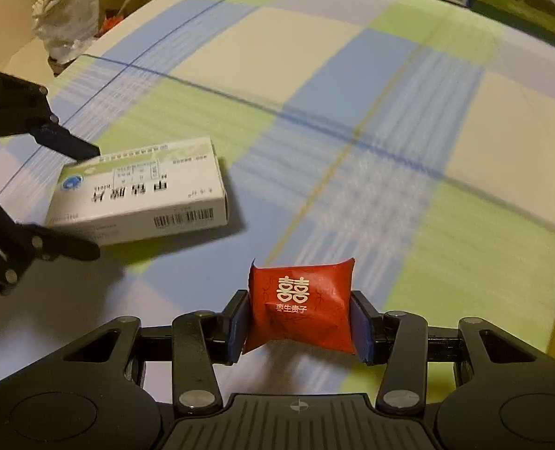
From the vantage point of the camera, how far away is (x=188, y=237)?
0.235 metres

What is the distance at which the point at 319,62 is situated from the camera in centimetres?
31.7

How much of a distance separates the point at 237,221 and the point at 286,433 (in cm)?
19.2

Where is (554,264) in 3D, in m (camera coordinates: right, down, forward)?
(0.194, 0.029, 0.189)

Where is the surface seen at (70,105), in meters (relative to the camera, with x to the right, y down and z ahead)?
(-0.243, -0.137, 0.340)

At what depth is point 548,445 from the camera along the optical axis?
3.5 centimetres

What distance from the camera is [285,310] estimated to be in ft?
0.416

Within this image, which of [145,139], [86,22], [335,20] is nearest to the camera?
[145,139]

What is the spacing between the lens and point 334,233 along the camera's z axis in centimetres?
22.5

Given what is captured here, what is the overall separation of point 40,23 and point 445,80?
45.62 inches

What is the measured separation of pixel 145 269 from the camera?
22.6 cm

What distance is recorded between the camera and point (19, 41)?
1.109m

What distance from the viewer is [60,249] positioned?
0.184 m

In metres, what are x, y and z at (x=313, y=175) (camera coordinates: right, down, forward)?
(0.025, -0.036, 0.250)

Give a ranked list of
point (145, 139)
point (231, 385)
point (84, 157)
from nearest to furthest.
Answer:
1. point (231, 385)
2. point (84, 157)
3. point (145, 139)

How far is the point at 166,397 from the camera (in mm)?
179

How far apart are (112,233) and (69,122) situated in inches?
8.06

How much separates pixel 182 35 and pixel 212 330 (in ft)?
1.310

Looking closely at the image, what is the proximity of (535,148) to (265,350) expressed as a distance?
0.271m

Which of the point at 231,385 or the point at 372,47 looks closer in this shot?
the point at 231,385

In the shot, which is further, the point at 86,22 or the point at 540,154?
the point at 86,22

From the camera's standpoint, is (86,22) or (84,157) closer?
(84,157)

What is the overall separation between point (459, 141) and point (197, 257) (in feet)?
0.721
